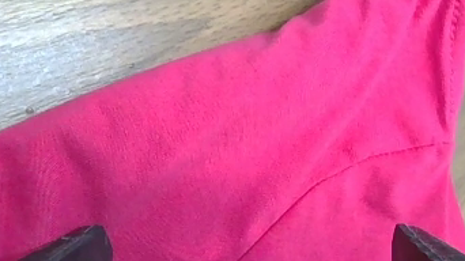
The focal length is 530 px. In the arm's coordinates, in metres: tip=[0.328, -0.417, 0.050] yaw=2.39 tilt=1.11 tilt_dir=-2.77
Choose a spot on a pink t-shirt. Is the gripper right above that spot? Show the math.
Pink t-shirt: at (252, 170)
Going straight down, the gripper lands at: (199, 233)
Gap right in the image ≈ 0.019 m
Gap up in the image ≈ 0.021 m
Image right, in the arm's axes = (cos(yaw), sin(yaw)) = (cos(2.39), sin(2.39)) = (-0.731, 0.683)
Image up, in the arm's axes = (-sin(yaw), cos(yaw)) = (-0.683, -0.731)
Move = gap right × image right + gap up × image up = 0.019 × (-0.731, 0.683) + 0.021 × (-0.683, -0.731) = (-0.028, -0.002) m
Target = tip + move = (0.328, -0.417) + (-0.028, -0.002) = (0.300, -0.419) m
Distance to move = √((-0.028)² + (-0.002)²) = 0.028 m
Lined up (within 0.02 m)? 0.028 ≥ 0.02, so no
